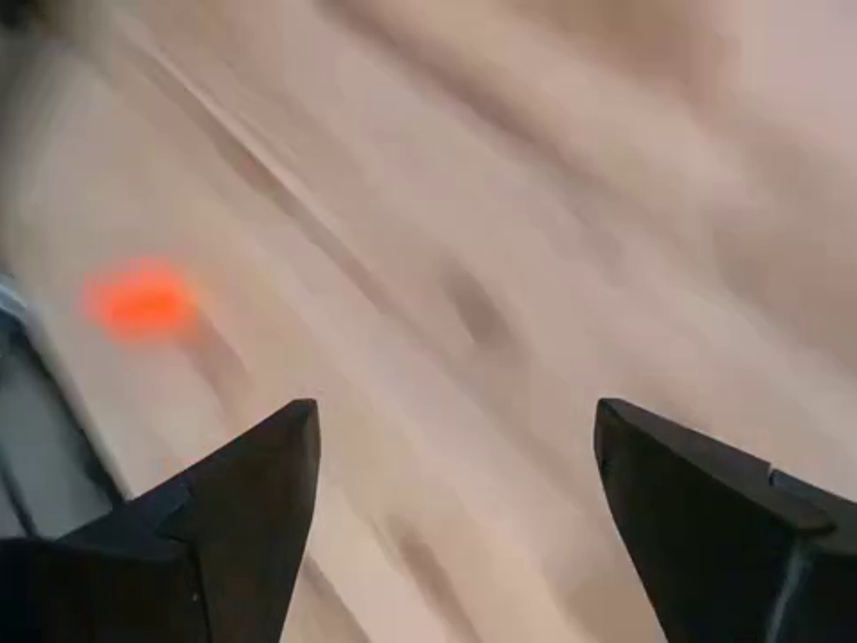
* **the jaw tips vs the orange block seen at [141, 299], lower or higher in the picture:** lower
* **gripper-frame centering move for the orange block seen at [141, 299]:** left by 191 millimeters, down by 66 millimeters
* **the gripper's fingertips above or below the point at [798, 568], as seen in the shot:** above
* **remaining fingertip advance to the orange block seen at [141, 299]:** 275 millimeters
